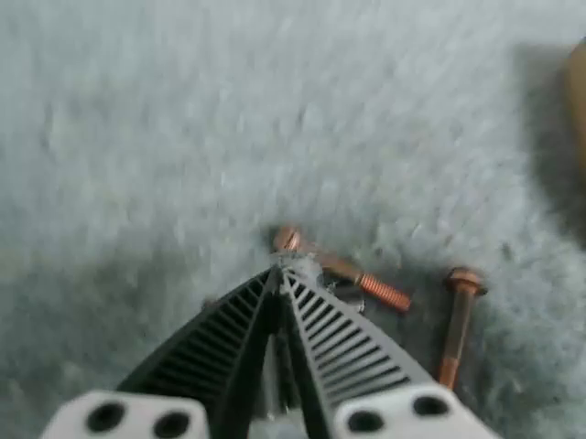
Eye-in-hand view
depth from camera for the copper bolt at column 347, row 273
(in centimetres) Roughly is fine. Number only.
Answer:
21
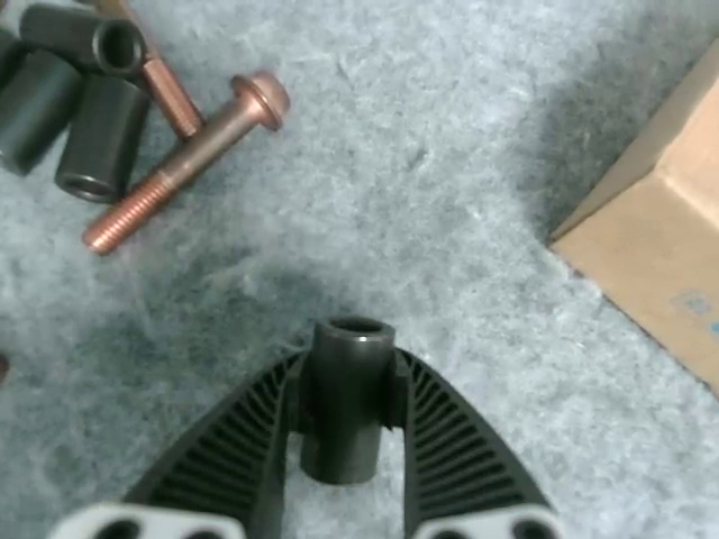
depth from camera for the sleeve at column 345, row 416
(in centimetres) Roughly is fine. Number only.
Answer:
12
